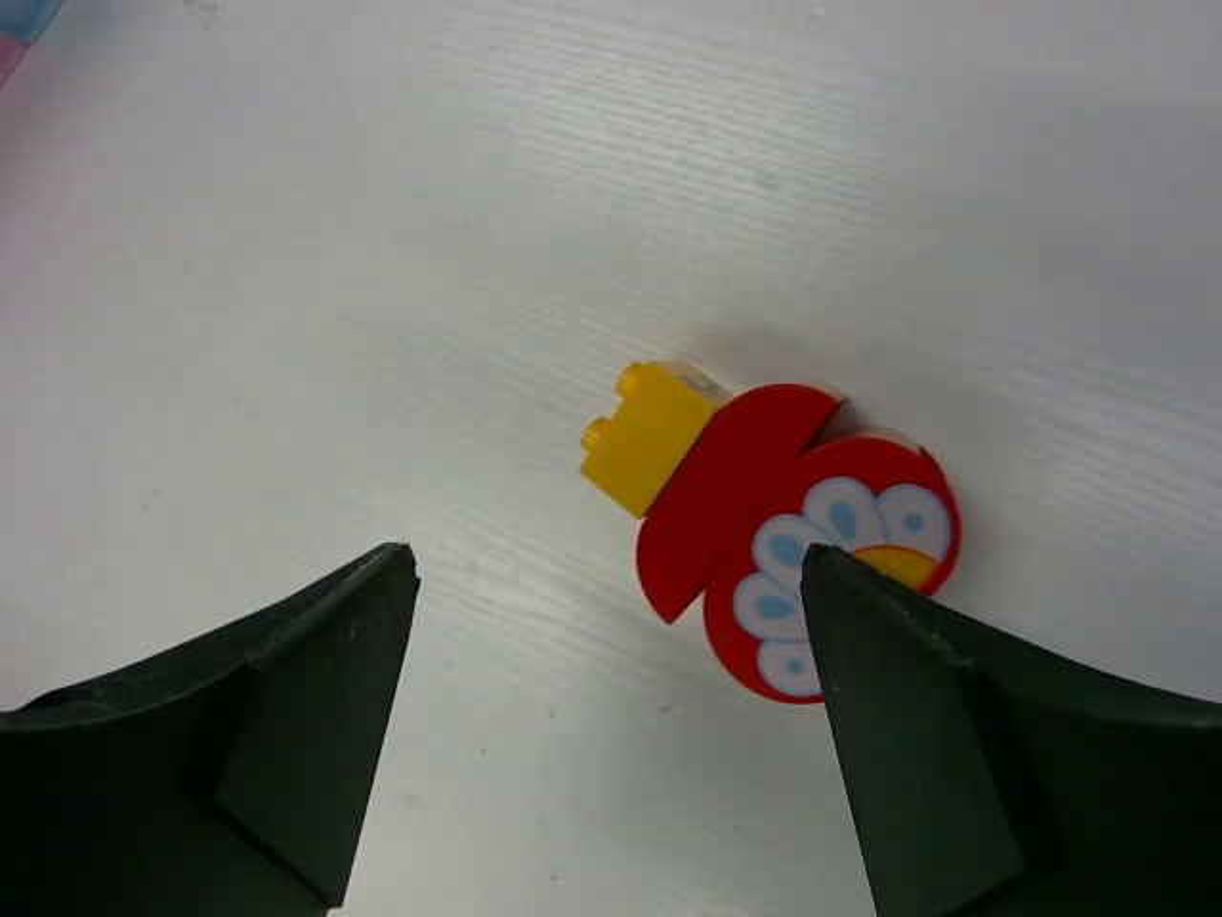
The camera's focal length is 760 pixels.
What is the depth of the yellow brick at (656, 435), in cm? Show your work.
Actual size ≈ 1.8 cm
Edges: (618, 408), (684, 455)
Size in the image = √((684 − 618)² + (455 − 408)²) = 81 px
Depth = focal length × actual size / size in the image = 760 × 1.8 / 81 = 16.9 cm
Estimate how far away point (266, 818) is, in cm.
8.8
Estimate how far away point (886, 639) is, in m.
0.102
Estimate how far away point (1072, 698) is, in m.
0.071
